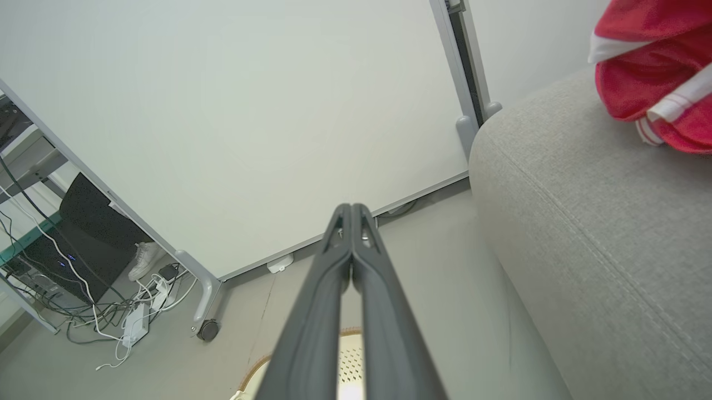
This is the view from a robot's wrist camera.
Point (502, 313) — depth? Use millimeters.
530 mm.
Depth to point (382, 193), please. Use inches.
32.0 in.
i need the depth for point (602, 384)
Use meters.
0.201 m.
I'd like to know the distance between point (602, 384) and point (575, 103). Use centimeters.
30.3 cm.
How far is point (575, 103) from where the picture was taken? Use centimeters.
32.6 cm.
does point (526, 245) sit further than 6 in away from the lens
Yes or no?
Yes.
